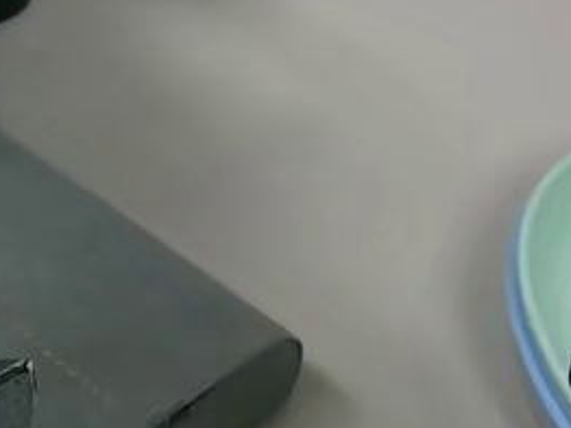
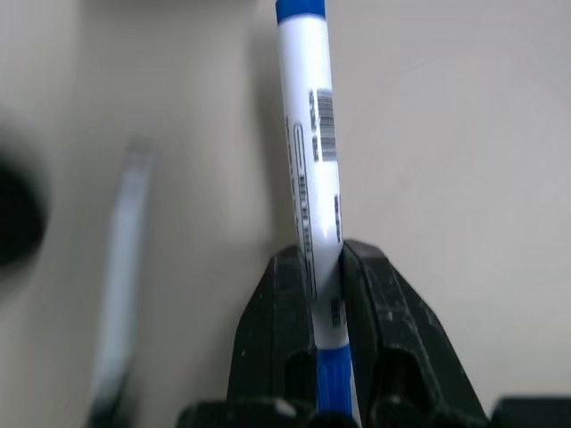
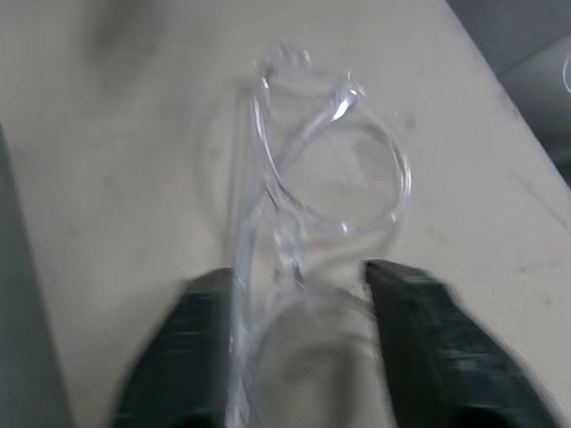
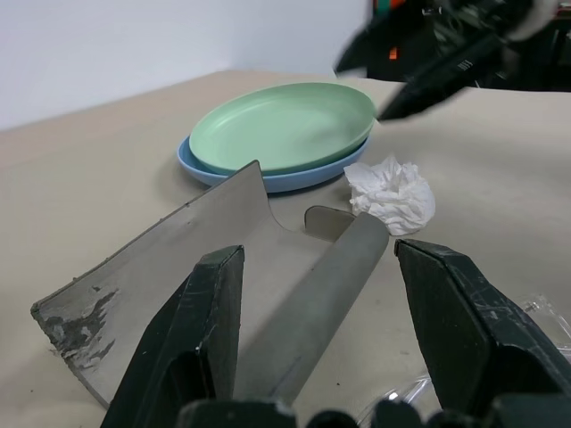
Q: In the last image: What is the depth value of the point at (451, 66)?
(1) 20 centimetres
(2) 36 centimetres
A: (1)
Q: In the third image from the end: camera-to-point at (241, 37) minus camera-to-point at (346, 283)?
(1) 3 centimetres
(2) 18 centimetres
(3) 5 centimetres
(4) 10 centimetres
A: (1)
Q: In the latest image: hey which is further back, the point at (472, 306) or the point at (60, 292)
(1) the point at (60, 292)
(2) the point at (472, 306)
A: (1)
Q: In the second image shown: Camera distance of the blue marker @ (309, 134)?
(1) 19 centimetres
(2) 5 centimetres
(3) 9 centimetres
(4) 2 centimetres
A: (3)
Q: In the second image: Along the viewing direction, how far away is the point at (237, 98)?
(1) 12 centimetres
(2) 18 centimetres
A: (1)
